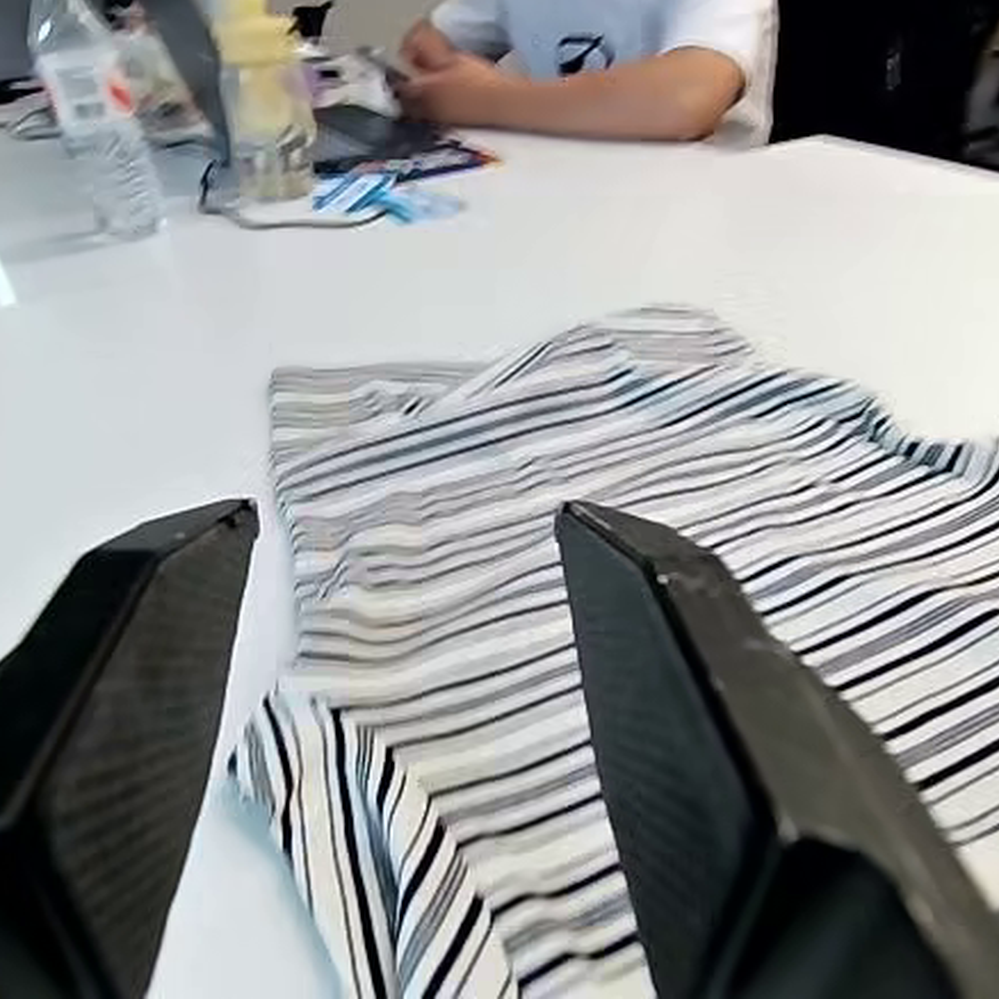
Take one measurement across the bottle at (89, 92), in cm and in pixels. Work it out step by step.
Physical size ≈ 6.2 cm
Edges: (53, 106), (123, 79)
Apparent size = √((123 - 53)² + (106 - 79)²) = 75 px
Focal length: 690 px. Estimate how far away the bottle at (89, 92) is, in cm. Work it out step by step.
Depth = focal length × physical size / apparent size = 690 × 6.2 / 75 = 57.0 cm
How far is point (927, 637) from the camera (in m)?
0.257
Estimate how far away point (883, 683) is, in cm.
24.2
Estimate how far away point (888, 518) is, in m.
0.307
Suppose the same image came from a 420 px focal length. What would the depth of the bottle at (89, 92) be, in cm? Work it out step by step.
Depth = focal length × physical size / apparent size = 420 × 6.2 / 75 = 34.7 cm
